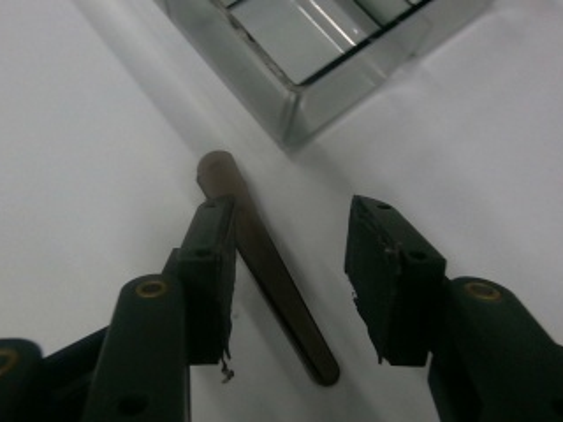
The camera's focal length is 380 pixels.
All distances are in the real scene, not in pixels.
What distance is there between the point at (475,76) and the point at (131,53)? Answer in a sentence.
They're about 0.132 m apart.
the point at (190,240) further than 0.05 m from cam
Yes
The point at (175,83) from the point at (190,240), distance? Tell me briefly.
Around 0.083 m, point to point.
